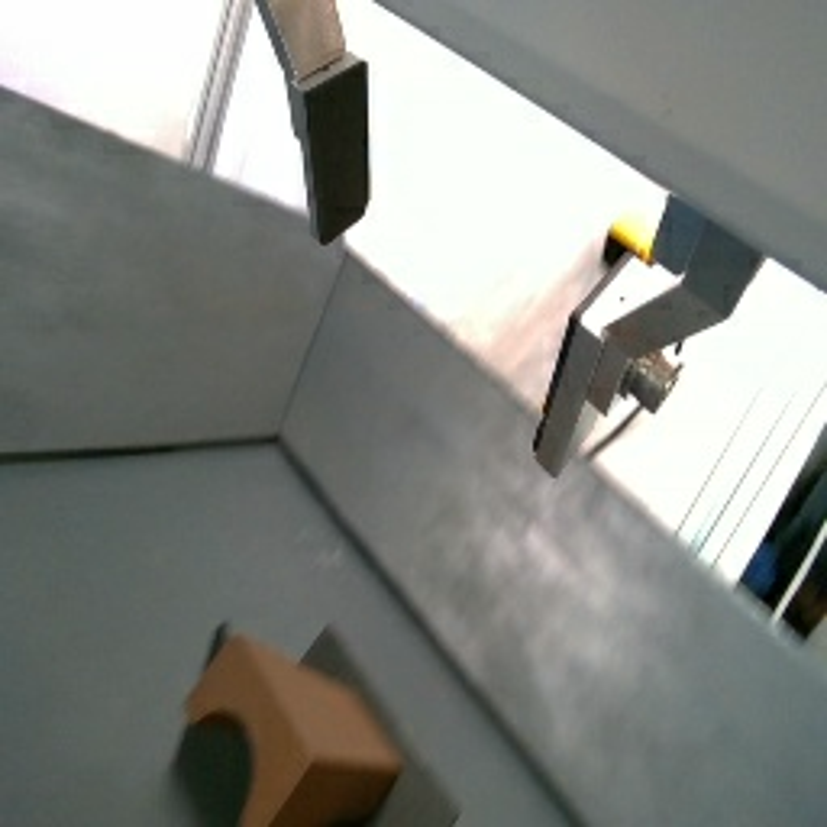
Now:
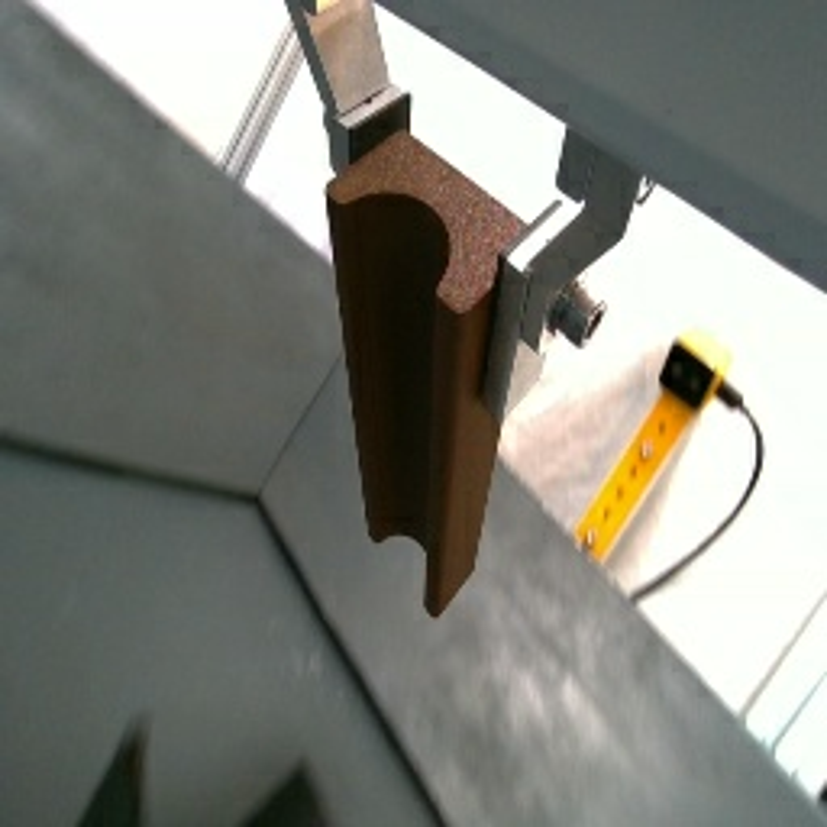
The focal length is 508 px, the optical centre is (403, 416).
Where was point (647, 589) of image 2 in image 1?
[604, 442]
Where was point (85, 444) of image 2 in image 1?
[142, 437]
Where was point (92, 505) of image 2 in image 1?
[156, 481]
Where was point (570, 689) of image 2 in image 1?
[533, 534]
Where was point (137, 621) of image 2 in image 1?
[204, 557]
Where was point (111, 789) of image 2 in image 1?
[210, 656]
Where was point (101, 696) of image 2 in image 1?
[191, 610]
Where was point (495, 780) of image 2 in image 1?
[478, 611]
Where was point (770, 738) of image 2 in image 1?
[700, 538]
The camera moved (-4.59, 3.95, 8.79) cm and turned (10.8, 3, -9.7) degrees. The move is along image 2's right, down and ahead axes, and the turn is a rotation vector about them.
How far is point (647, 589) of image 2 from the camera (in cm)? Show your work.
In image 1: (604, 442)
Lens distortion: small, but non-square pixels can throw off triangulation
Depth ≈ 48.1 cm
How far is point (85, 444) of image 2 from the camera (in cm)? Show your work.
In image 1: (142, 437)
Lens distortion: small
Corrected for the turn = (142, 437) rotated by (-10.8, -3, 9.7) degrees = (94, 487)
Disparity in y = 487 - 444 = 43 px
Pixels from centre = 487 - 416 = 71 px
Depth = (focal length × move down - pixels from centre × move ahead) / disparity = (508 × 3.95 - 71 × 8.79) / 43 = (2006.6 - 624.09) / 43 = 1382.51 / 43 = 32.2 cm
